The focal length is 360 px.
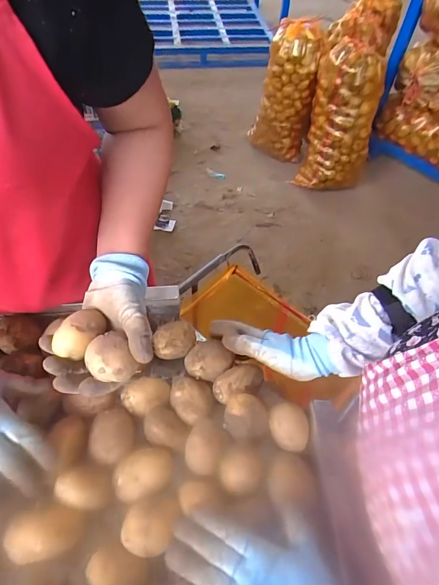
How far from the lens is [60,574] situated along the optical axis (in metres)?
0.375

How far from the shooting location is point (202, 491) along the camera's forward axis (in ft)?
1.266

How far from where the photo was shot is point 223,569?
33.5 centimetres

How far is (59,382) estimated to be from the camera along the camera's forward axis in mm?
341

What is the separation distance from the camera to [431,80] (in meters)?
1.558

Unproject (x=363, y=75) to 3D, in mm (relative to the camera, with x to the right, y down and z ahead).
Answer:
(578, -872, 1435)

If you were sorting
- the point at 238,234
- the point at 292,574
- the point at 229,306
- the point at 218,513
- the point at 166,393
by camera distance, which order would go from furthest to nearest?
the point at 238,234 → the point at 229,306 → the point at 166,393 → the point at 218,513 → the point at 292,574

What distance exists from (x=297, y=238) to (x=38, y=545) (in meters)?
1.513

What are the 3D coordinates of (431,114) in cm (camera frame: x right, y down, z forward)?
(93.2, -78.3, 156.8)

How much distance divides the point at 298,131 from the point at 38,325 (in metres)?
1.711

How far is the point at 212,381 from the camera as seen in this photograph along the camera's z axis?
0.484 metres

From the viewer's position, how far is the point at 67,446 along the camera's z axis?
15.82 inches

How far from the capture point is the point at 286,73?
1.621 meters

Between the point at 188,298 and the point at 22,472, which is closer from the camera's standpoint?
the point at 22,472

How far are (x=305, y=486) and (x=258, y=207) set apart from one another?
150.6cm

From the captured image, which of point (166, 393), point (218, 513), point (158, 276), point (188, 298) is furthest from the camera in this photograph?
point (158, 276)

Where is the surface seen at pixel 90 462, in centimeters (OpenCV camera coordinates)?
(-14.5, 19.2, 40.3)

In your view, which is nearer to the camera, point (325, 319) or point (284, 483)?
point (284, 483)

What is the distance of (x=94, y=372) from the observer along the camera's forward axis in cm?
33.5

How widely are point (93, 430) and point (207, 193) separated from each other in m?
1.531

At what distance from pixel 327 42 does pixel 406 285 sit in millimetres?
1615

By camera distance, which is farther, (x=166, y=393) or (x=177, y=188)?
(x=177, y=188)

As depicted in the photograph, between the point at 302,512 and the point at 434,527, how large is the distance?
0.187m
